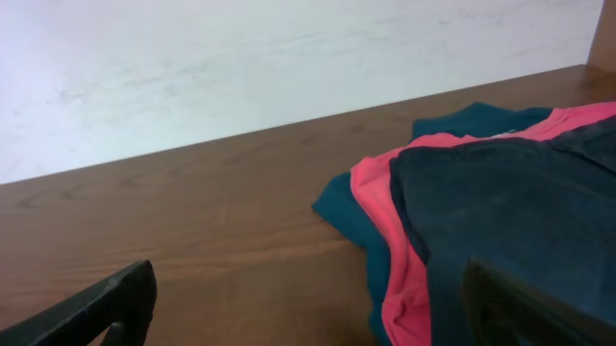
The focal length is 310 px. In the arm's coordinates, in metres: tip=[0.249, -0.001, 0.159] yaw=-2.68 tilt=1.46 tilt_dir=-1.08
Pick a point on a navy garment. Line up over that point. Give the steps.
Navy garment: at (510, 198)
Going straight down, the gripper lands: below the image
Gap right in the image ≈ 0.159 m
Gap up in the image ≈ 0.163 m
Image right, in the arm's axes = (cos(yaw), sin(yaw)) = (cos(-2.68), sin(-2.68)) = (-0.895, -0.445)
Image up, in the arm's axes = (-sin(yaw), cos(yaw)) = (0.445, -0.895)
Move = gap right × image right + gap up × image up = 0.159 × (-0.895, -0.445) + 0.163 × (0.445, -0.895) = (-0.070, -0.217) m
Goal = tip + move = (0.249, -0.001) + (-0.070, -0.217) = (0.179, -0.218) m
Distance to move = √((-0.070)² + (-0.217)²) = 0.228 m
Already lined up (within 0.02 m)? 0.228 ≥ 0.02, so no
